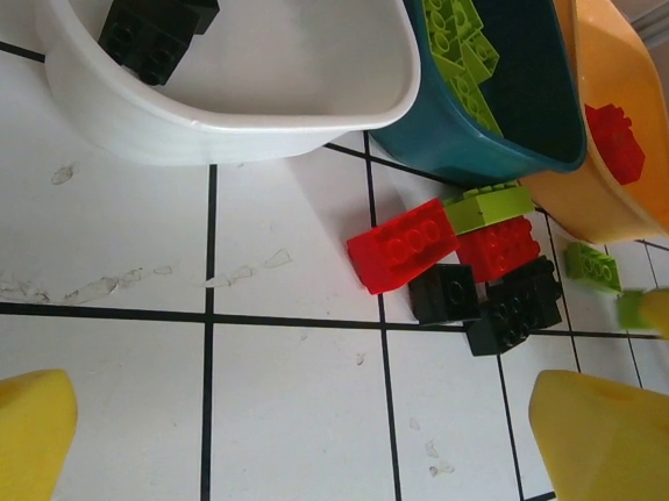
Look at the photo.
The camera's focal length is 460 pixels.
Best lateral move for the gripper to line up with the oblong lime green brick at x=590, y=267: right.
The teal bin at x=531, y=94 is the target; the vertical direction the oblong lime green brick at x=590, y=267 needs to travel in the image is up.
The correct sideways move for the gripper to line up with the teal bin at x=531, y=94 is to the right.
